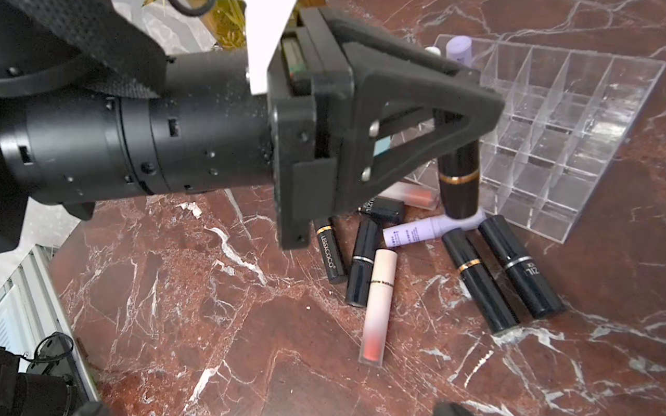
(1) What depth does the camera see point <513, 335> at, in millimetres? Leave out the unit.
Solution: 283
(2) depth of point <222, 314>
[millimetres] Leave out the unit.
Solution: 369
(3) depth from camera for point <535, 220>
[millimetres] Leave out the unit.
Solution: 310
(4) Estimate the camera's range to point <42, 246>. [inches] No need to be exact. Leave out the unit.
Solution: 22
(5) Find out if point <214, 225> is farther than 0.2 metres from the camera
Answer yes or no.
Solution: Yes.
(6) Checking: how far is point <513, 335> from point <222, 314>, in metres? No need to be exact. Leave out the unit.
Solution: 0.27
